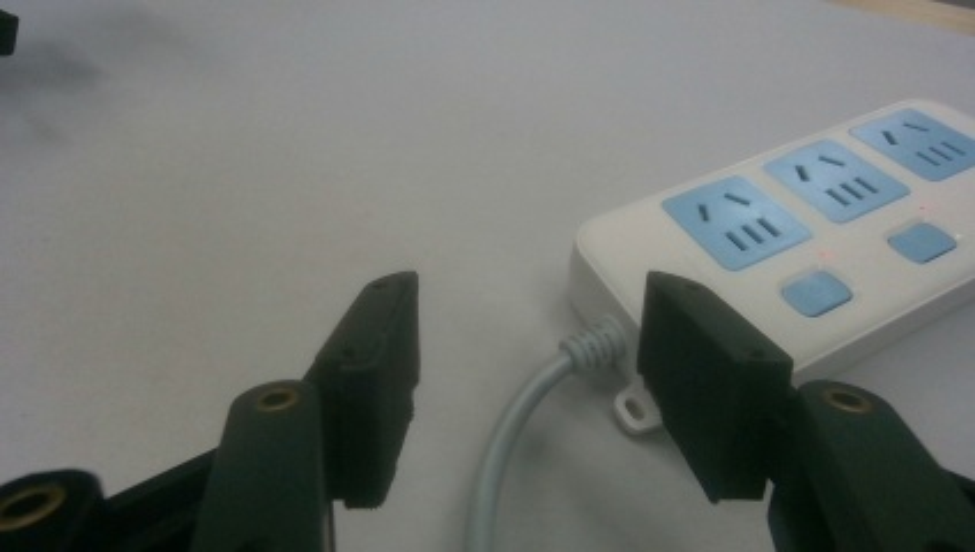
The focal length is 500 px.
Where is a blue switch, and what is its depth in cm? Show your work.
Position in the image: (815, 290)
Edge pixels: (807, 275), (825, 312)
Size in pixels = √((825 - 807)² + (312 - 275)²) = 41 px
Real size ≈ 1.1 cm
Distance = focal length × real size / size in pixels = 500 × 1.1 / 41 = 13.4 cm
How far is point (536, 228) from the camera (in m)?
0.200
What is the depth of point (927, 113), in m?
0.189
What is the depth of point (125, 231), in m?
0.209
